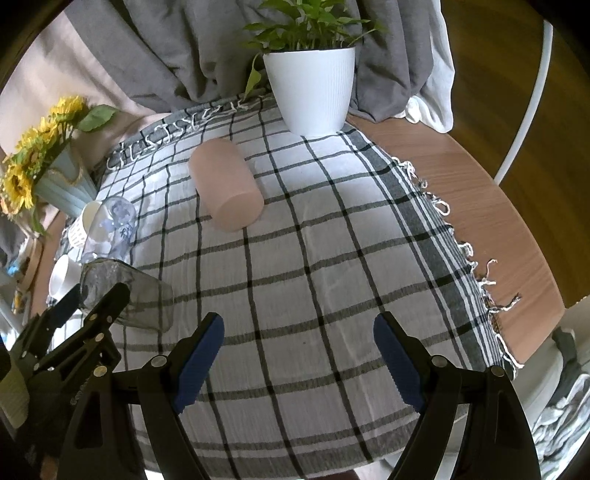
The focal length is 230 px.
<question>How far does the spot at pixel (228, 364) lie from the point of view of this shot? Roughly is fine. Answer in a sentence.</question>
<answer>The camera is separated from the spot at pixel (228, 364) by 18 centimetres.</answer>
<question>How far does the spot at pixel (258, 346) lie from the point of view of this shot? Roughly is fine. Answer in a sentence.</question>
<answer>The camera is separated from the spot at pixel (258, 346) by 19 centimetres.</answer>
<question>How far does the spot at pixel (475, 275) lie from the point of view of this shot? Roughly is fine. Answer in a sentence.</question>
<answer>The camera is separated from the spot at pixel (475, 275) by 20 centimetres.</answer>
<question>How far does the checked cloth at (332, 259) lie from the point of view of this shot? Roughly is fine. Answer in a sentence.</question>
<answer>The camera is separated from the checked cloth at (332, 259) by 22 centimetres.</answer>
<question>How far does the pink cup at (226, 189) lie from the point of view of this shot? Roughly is fine. Answer in a sentence.</question>
<answer>The camera is separated from the pink cup at (226, 189) by 22 centimetres.</answer>
<question>How far does the spot at pixel (252, 106) lie from the point of view of this shot? Roughly is fine. Answer in a sentence.</question>
<answer>The camera is separated from the spot at pixel (252, 106) by 41 centimetres.</answer>
<question>What's nearer the camera in this picture, the spot at pixel (463, 305) or the spot at pixel (394, 92)? Answer in a sentence.</question>
<answer>Between the spot at pixel (463, 305) and the spot at pixel (394, 92), the one that comes first in depth is the spot at pixel (463, 305).</answer>
